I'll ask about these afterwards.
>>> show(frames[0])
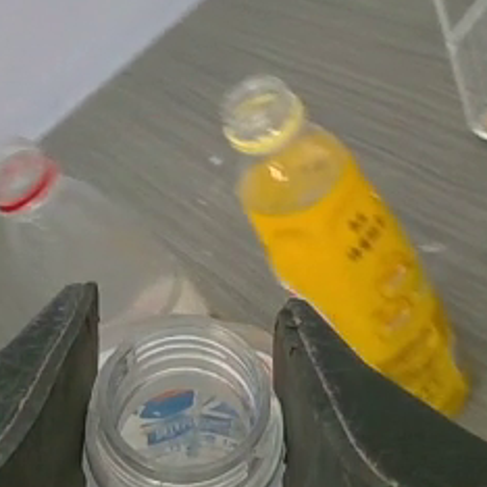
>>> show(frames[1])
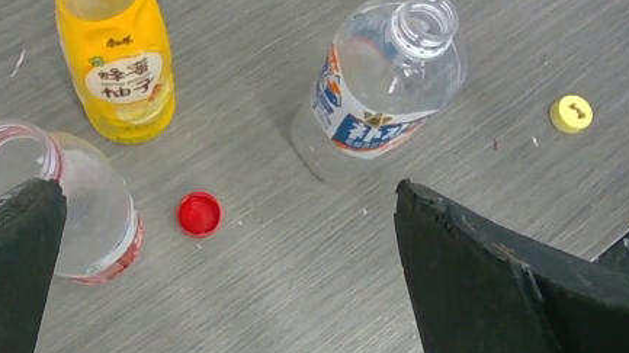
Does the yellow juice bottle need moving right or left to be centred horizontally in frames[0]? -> left
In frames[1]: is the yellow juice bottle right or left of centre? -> left
